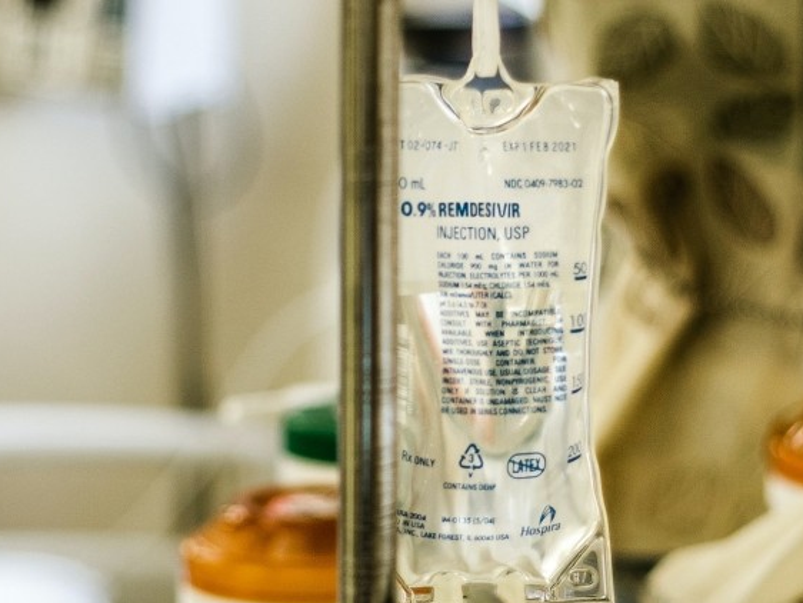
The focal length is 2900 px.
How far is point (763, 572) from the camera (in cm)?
143.1
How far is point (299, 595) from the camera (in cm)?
132.8
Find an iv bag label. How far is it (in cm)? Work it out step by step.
Pixel: (499, 337)
Edges: (487, 577), (539, 89)
Size in the image = √((539 - 487)² + (577 - 89)²) = 491 px
Real size ≈ 20.0 cm
Depth = focal length · real size / size in the image = 2900 · 20.0 / 491 = 118.1 cm
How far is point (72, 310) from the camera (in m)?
2.795
